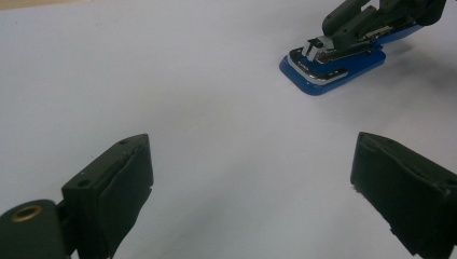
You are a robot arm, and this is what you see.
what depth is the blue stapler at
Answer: 222 millimeters
